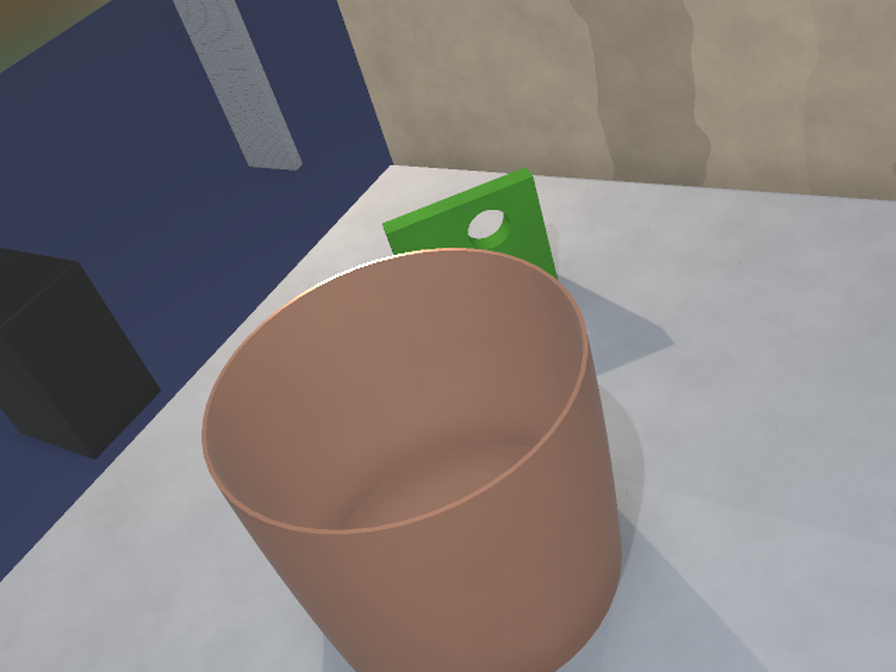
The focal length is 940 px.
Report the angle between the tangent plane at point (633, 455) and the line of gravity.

90 deg.

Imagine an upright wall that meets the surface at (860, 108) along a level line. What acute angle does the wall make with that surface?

0 deg.

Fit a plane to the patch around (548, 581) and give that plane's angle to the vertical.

3 deg.

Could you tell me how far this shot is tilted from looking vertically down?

51 deg.

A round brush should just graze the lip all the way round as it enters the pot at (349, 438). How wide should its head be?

23.8 centimeters.

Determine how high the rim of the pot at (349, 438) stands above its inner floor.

19.2 centimeters.

